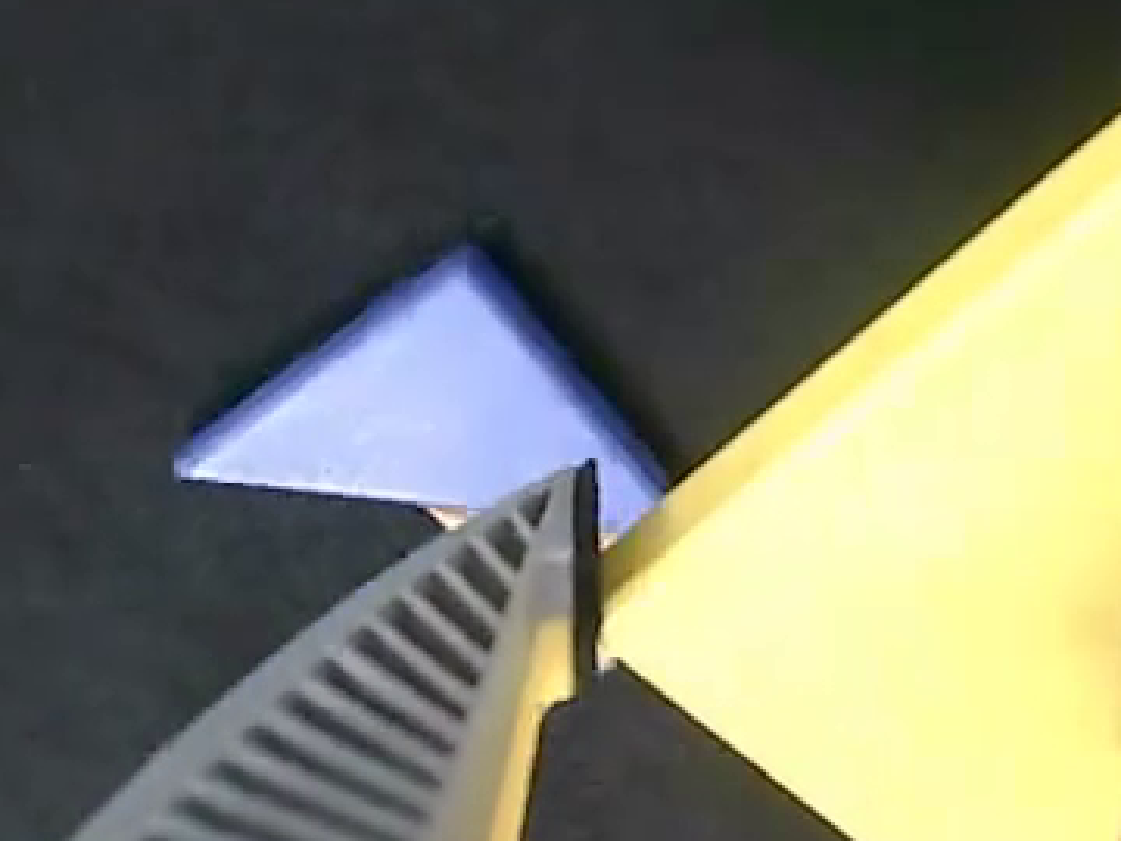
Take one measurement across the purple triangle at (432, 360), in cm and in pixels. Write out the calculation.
Real span ≈ 3.2 cm
Edges: (416, 505), (445, 257)
Apparent span = √((445 − 416)² + (505 − 257)²) = 250 px
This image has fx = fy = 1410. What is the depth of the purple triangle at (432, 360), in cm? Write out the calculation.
Distance = focal length × real span / apparent span = 1410 × 3.2 / 250 = 18.0 cm
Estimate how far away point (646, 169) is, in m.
0.16
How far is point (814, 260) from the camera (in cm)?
17.0
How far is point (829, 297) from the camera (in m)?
0.17
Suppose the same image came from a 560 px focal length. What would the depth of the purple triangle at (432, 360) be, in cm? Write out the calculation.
Distance = focal length × real span / apparent span = 560 × 3.2 / 250 = 7.2 cm
